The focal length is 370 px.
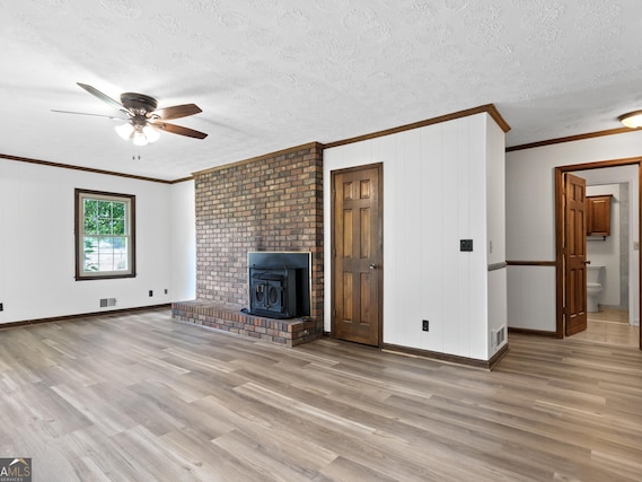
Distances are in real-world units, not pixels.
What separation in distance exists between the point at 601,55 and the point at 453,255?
1843 millimetres

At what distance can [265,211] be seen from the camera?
5.05 m

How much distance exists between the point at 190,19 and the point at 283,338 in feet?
10.4

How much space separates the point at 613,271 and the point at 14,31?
8288 mm

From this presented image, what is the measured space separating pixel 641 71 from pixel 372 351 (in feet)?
10.6

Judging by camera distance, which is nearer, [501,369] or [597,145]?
[501,369]

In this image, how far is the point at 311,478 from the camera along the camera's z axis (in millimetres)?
1768

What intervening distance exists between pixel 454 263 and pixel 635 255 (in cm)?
328

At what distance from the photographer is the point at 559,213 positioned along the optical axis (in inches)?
173

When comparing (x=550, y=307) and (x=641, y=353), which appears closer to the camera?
(x=641, y=353)

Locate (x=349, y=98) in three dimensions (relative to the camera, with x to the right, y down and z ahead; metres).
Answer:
(0.24, -1.23, 3.15)

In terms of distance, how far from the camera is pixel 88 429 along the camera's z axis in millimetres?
2240

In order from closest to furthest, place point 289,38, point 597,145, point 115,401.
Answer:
point 289,38 < point 115,401 < point 597,145

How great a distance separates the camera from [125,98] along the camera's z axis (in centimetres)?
297

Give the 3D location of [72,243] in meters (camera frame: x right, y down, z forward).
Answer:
(-3.88, 0.04, 5.71)

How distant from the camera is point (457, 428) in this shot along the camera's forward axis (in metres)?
2.24

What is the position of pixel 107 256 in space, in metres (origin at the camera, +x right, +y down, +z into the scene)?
(-3.62, 0.27, 6.20)

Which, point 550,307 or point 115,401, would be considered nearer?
point 115,401

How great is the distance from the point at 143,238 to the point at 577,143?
6721 mm

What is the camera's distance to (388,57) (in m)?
2.45

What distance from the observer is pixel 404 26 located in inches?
82.8

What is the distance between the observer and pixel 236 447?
2.04 meters

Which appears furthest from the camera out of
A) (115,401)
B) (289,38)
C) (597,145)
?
(597,145)
